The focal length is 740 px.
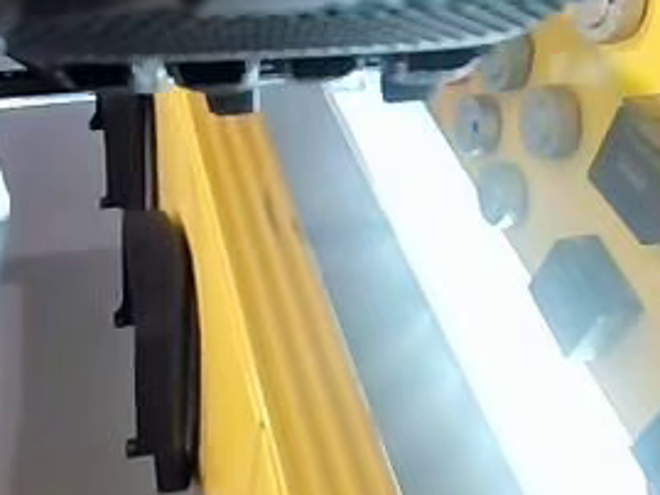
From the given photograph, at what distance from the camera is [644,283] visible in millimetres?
830

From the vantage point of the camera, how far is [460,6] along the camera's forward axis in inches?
2.59

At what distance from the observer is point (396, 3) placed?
6.5 cm

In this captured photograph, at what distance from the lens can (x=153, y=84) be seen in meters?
0.095

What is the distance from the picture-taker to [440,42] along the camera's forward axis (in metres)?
0.076

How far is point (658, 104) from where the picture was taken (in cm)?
75.4

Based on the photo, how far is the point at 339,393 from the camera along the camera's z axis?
1.003ft

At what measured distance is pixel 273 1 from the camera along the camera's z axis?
65mm

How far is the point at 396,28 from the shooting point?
0.235ft
